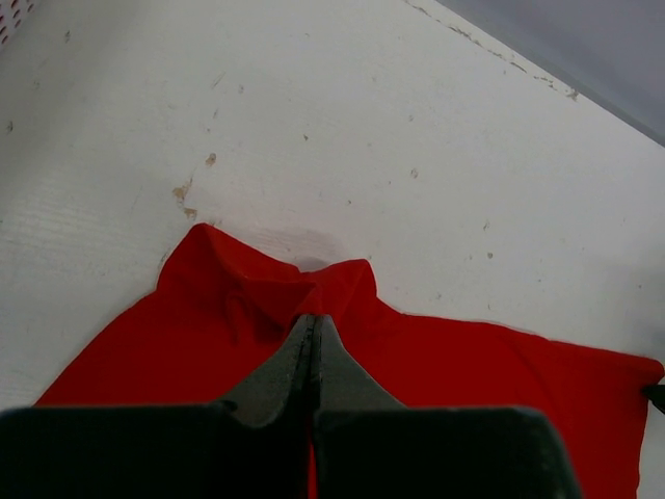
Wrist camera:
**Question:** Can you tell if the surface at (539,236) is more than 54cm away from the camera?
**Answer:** No.

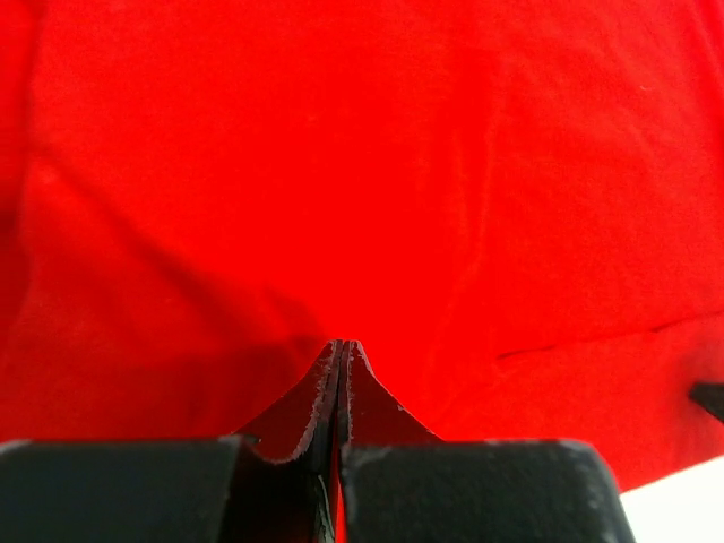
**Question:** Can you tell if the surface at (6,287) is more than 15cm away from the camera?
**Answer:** No.

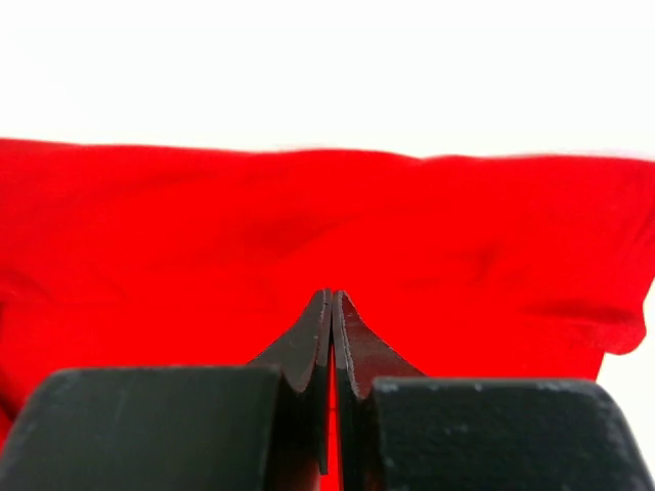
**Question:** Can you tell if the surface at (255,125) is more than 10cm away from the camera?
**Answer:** Yes.

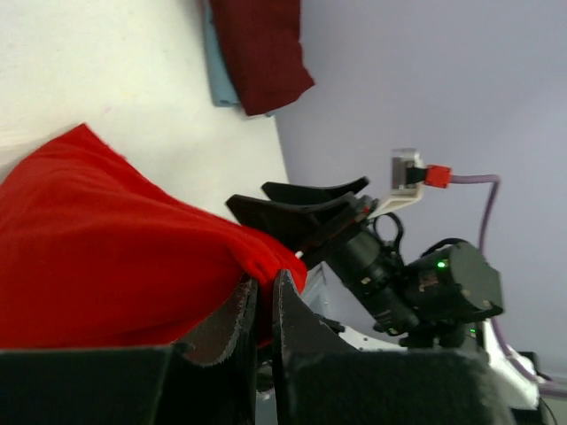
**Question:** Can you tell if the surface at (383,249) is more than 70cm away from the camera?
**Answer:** No.

